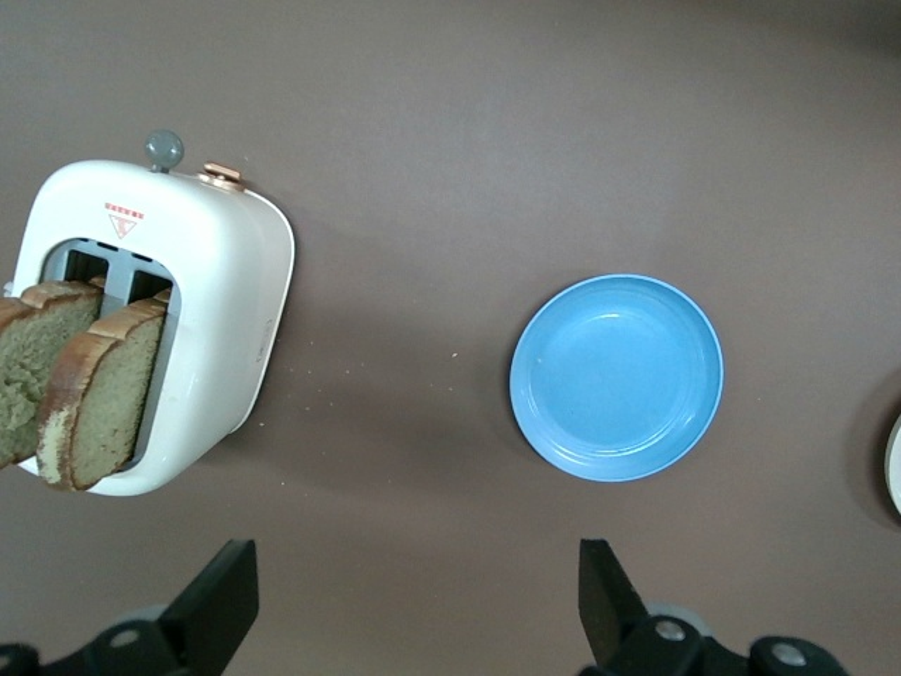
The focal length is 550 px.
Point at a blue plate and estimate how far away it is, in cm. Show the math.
Pixel: (618, 375)
Endpoints: (510, 378), (724, 378)
Size in the image = 724 - 510 = 214 px
True size: about 20.1 cm
Depth = focal length * true size / size in the image = 550 * 20.1 / 214 = 51.7 cm
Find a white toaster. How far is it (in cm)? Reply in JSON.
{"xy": [224, 282], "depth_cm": 35.8}
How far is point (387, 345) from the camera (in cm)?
52.2
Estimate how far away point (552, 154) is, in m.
0.49
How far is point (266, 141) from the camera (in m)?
0.48
